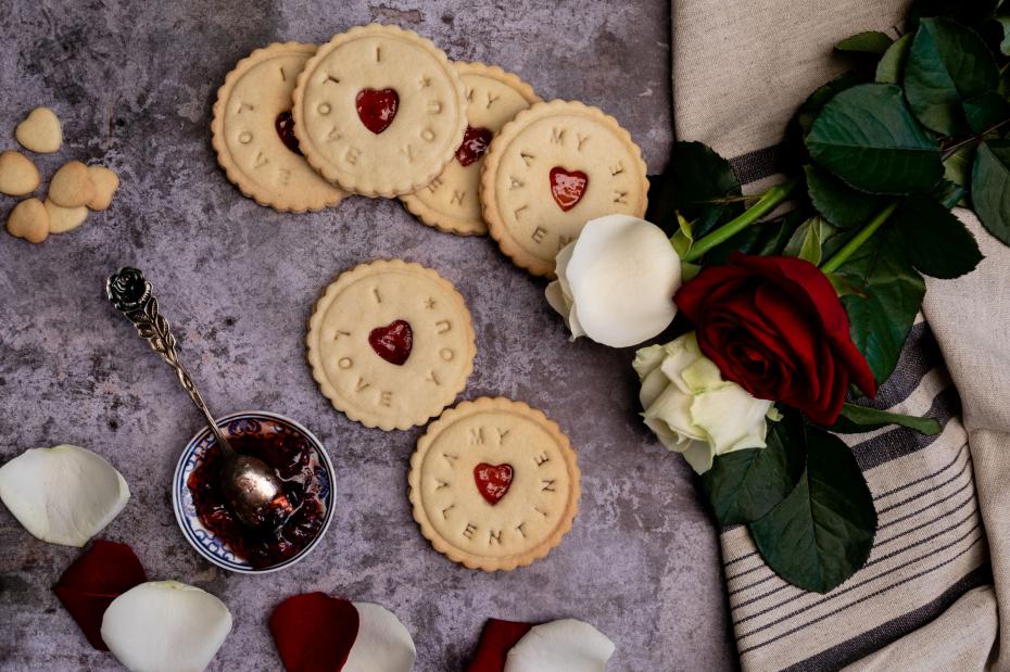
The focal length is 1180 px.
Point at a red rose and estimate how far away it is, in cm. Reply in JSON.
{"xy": [778, 333], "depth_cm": 39.7}
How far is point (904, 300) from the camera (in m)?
0.438
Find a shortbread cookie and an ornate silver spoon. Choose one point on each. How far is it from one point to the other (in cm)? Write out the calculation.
Shortbread cookie: pixel (380, 111), depth ≈ 45.6 cm
Ornate silver spoon: pixel (236, 468), depth ≈ 42.8 cm
Offset across the image ≈ 14.4 cm
Depth offset = 45.6 - 42.8 = 2.8 cm
Distance = √(offset across the image² + depth offset²) = √(14.4² + 2.8²) = 14.7 cm
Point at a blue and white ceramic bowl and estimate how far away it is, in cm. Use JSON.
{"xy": [187, 497], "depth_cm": 43.4}
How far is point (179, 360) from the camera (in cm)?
44.9
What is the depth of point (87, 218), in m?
0.448
